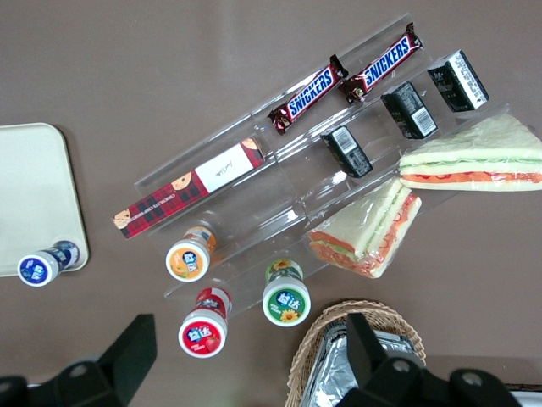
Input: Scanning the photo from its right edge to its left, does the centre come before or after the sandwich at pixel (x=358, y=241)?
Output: after
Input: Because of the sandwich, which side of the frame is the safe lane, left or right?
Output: left
